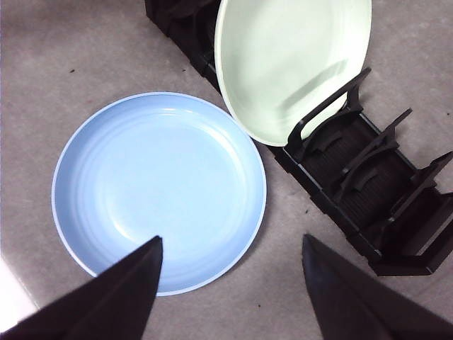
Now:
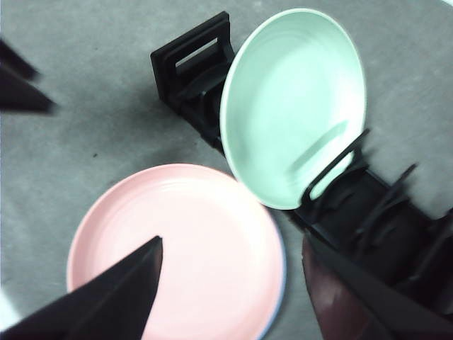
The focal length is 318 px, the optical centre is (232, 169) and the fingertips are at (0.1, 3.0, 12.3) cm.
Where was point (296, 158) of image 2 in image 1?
[289, 95]
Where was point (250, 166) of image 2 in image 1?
[242, 99]
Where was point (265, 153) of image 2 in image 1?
[259, 85]
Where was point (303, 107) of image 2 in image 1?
[303, 39]
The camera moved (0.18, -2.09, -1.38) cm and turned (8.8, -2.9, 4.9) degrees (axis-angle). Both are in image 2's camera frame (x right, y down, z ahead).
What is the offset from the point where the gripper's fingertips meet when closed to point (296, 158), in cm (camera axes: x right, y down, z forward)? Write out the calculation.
Same point in image 1: (289, 95)
Lens distortion: small
Corrected for the turn = (289, 95) rotated by (-8.8, 2.9, -4.9) degrees = (300, 139)
Disparity in y = 139 - 158 = -19 px
Pixels from centre = 139 - 169 = -30 px
Depth = (focal length * move down - pixels from centre * move ahead) / disparity = (318 * (-2.09) - (-30) * (-1.38)) / (-19) = (-664.62 - 41.4) / (-19) = -706.02 / (-19) = 37.2 cm
Right of the camera = (x - centre x) * depth / focal length = (296 - 232) * 37.2 / 318 = 7.5 cm
Down from the camera = (y - centre y) * depth / focal length = (158 - 169) * 37.2 / 318 = -1.3 cm
Offset = (right, down, depth) - fingertips = (7.5, -1.3, 37.2) - (0.1, 3.0, 12.3) = (7.4, -4.3, 24.9) cm
If I closed now, would that point be between the fingertips? no
